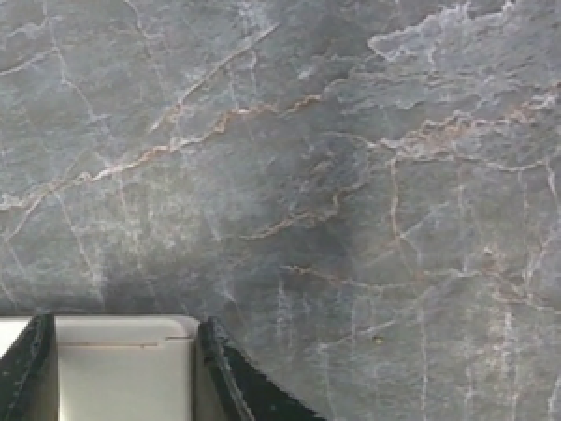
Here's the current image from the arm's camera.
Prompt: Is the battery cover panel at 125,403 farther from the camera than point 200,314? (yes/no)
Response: No

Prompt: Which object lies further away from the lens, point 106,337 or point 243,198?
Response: Point 243,198

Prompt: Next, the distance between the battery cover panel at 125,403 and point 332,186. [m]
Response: 0.065 m

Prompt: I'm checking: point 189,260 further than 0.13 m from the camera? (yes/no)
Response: Yes

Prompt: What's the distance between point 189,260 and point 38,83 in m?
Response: 0.057 m

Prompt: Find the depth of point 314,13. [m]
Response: 0.154 m

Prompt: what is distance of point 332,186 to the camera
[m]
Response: 0.156 m

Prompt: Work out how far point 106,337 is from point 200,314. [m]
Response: 0.030 m

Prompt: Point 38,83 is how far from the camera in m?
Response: 0.161 m

